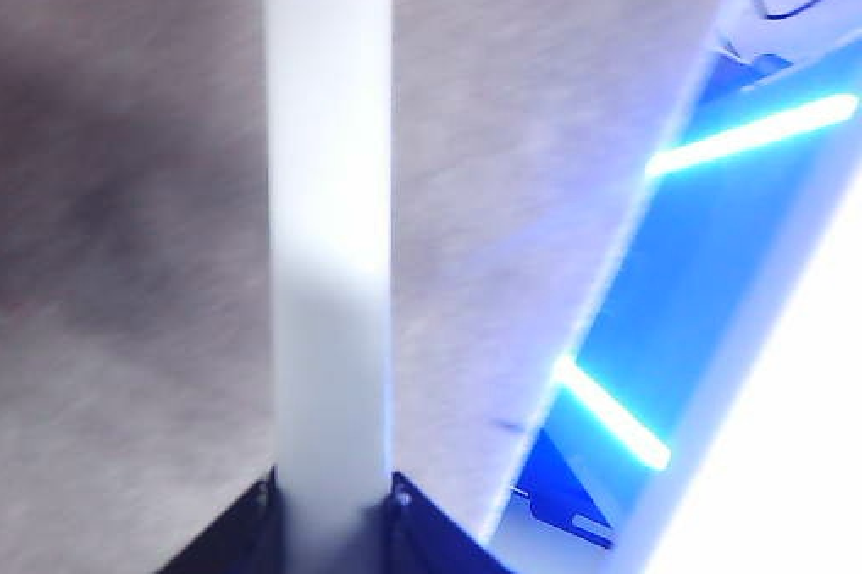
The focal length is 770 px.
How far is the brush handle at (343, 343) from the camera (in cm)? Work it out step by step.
Real size: about 1.8 cm
Endpoints: (274, 343), (391, 343)
Apparent size = 391 - 274 = 117 px
Distance from the camera = focal length * real size / apparent size = 770 * 1.8 / 117 = 11.8 cm
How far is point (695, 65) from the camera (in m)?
0.20
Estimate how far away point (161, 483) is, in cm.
22.0
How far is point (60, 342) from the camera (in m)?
0.21
